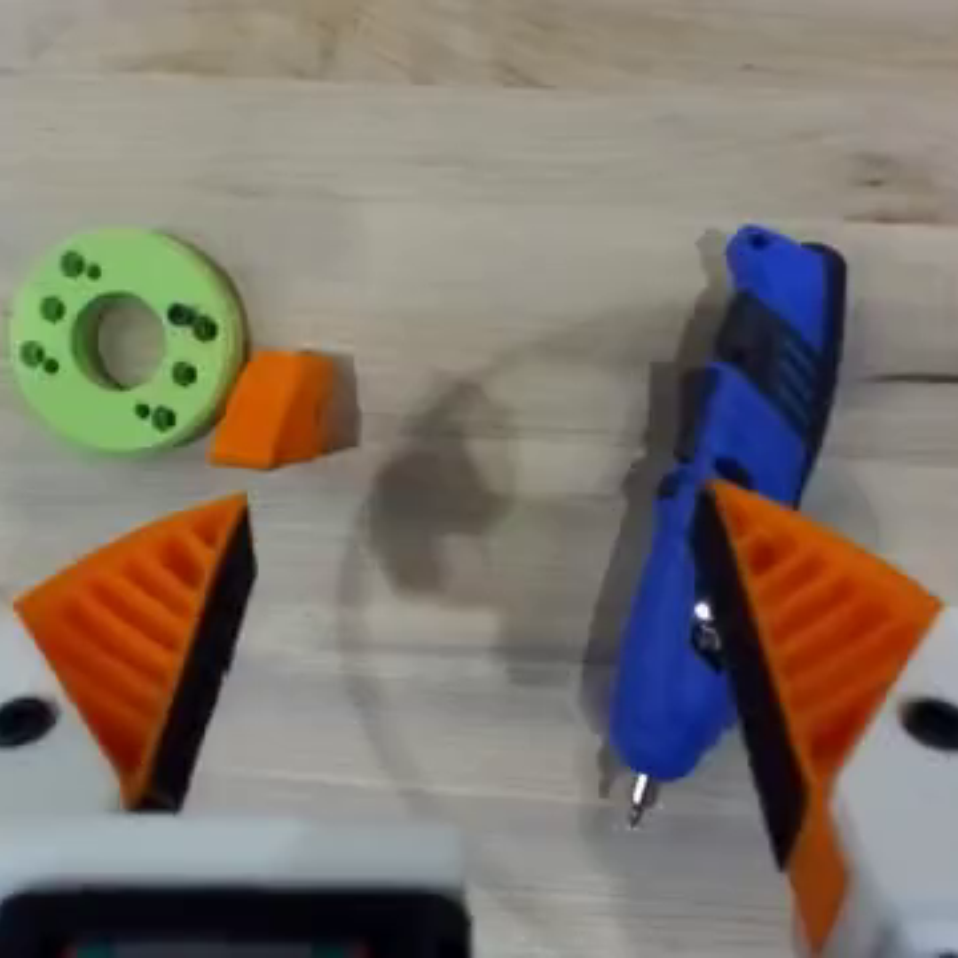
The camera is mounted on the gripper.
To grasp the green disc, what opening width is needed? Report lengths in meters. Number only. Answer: 0.091
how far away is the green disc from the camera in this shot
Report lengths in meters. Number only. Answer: 0.373
